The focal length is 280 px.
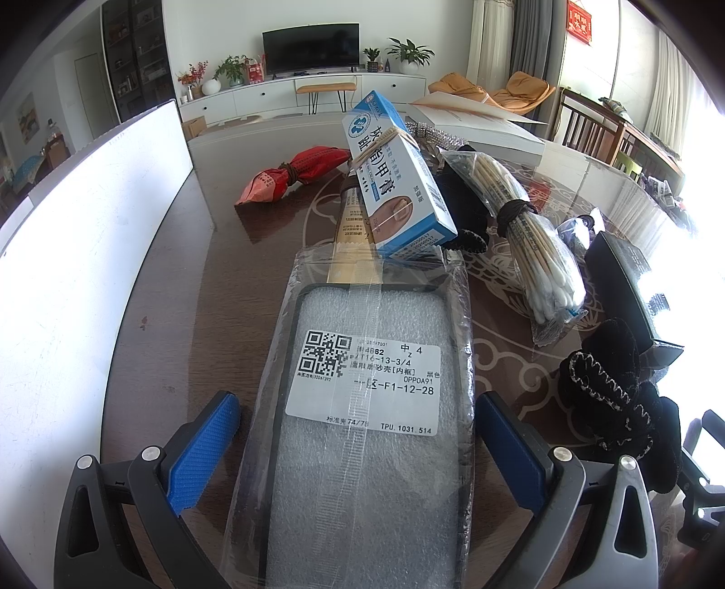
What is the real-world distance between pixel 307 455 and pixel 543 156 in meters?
0.496

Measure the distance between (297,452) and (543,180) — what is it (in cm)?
37.3

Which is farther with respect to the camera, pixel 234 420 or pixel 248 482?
pixel 234 420

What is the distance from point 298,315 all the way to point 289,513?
0.077 metres

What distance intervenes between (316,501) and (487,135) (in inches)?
17.39

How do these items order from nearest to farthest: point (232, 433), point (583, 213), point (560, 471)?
point (560, 471), point (232, 433), point (583, 213)

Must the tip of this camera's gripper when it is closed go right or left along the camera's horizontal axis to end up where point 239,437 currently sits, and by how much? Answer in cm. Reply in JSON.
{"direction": "left", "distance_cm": 5.0}

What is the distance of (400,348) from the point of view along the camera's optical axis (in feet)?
0.341

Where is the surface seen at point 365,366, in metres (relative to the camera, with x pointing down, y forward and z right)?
(0.019, 0.100, 0.004)

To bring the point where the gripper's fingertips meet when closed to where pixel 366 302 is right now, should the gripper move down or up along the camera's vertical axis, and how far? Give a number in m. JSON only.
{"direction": "up", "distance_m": 0.039}

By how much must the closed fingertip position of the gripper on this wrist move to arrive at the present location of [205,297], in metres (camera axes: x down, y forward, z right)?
(-0.044, 0.021, -0.090)

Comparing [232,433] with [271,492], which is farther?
[232,433]

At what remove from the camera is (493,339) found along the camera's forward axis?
0.133m

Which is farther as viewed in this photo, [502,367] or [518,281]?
[518,281]

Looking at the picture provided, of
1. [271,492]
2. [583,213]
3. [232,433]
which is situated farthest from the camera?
[583,213]

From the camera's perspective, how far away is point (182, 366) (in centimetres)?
12.4

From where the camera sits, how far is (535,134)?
1.698m

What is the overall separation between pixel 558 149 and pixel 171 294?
647mm

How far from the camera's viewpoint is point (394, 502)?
0.072 m

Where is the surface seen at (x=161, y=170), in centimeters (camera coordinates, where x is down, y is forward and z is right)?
(-14.3, 20.1, -19.2)

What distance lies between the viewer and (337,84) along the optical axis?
179.6 cm

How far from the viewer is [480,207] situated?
156mm

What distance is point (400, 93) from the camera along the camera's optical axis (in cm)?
202.0

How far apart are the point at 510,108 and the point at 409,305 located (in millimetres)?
2227

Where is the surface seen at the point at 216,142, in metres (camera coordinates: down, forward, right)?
(-0.265, 0.335, -0.215)

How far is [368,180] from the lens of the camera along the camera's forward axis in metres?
0.159

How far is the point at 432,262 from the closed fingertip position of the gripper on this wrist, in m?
0.071
